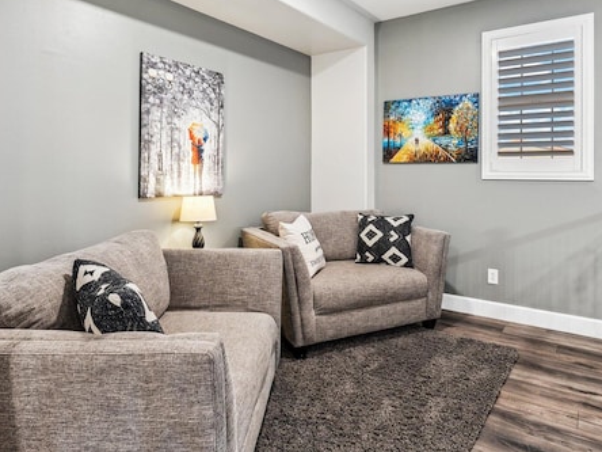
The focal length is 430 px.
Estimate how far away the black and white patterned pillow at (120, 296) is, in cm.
138.8
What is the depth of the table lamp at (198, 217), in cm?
283.2
